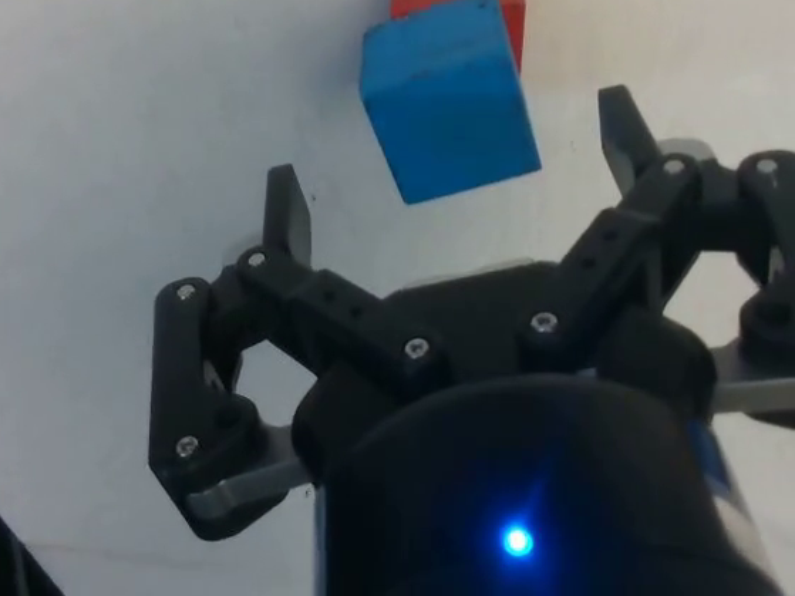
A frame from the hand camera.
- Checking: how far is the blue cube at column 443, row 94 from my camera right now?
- 278 millimeters
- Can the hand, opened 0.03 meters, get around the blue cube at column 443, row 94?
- no
